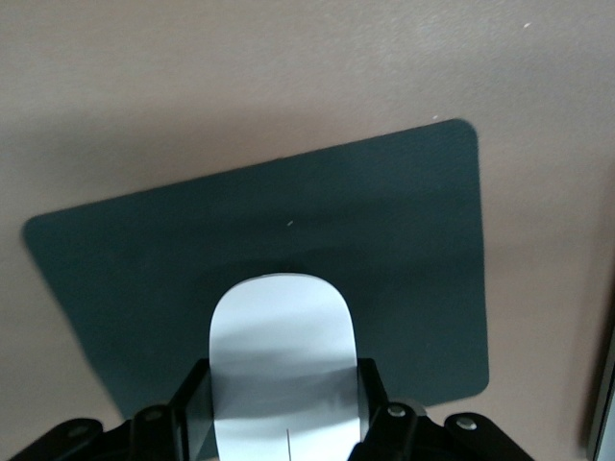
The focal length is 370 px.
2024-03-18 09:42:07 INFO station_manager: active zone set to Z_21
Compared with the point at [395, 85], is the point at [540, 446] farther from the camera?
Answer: yes
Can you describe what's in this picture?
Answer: A white computer mouse sits between the black jaws of a gripper, over a dark mouse pad on a beige surface.
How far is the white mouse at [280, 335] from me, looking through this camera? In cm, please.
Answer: 15.2 centimetres
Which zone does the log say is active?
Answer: The log gives the active zone as Z_21.
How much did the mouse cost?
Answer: Can't tell from the photo.
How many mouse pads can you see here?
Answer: Just one.
